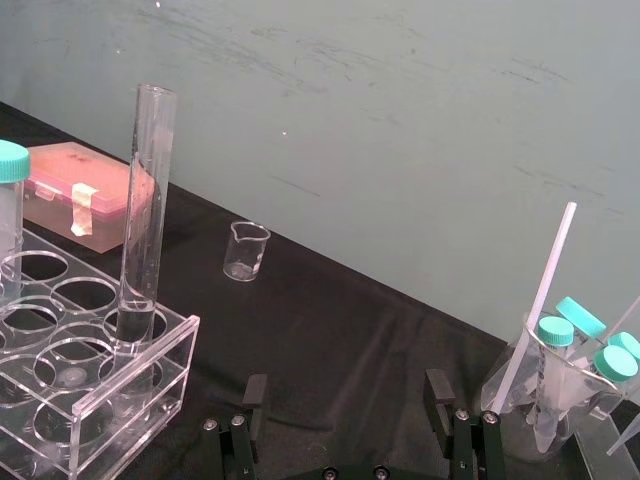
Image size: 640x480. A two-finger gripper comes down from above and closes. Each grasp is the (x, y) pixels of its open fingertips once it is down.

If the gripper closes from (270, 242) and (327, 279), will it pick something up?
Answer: No

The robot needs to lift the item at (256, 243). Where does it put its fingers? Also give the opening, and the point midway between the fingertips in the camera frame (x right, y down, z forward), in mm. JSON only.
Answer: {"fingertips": [[213, 248], [272, 263]], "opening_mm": 60, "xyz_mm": [-81, 10, 396]}

